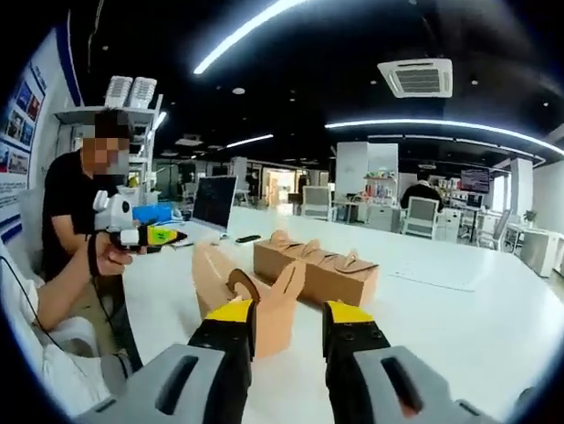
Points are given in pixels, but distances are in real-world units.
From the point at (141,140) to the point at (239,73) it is 1.93 meters.
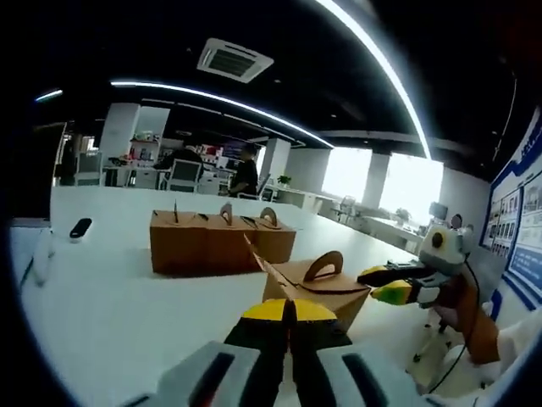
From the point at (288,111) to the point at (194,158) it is 2.70 meters.
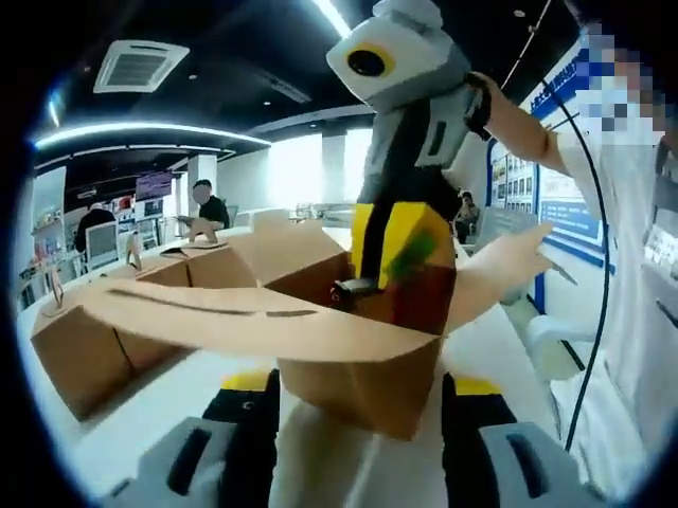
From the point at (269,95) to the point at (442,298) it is 4.01 meters.
